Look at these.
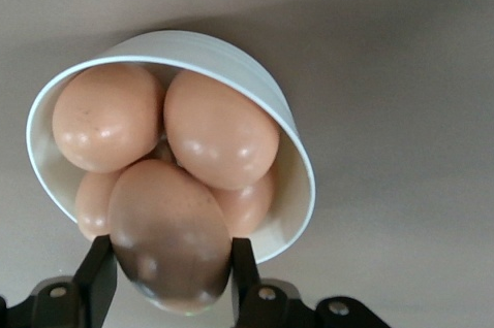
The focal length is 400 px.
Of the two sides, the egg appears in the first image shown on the left.
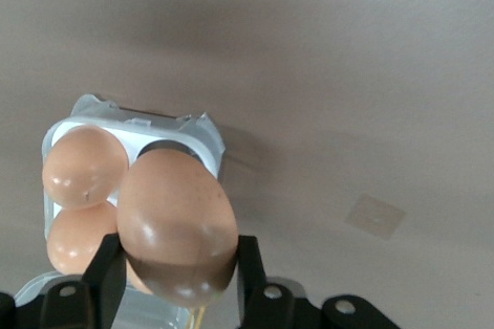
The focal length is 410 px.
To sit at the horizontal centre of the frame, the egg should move right.
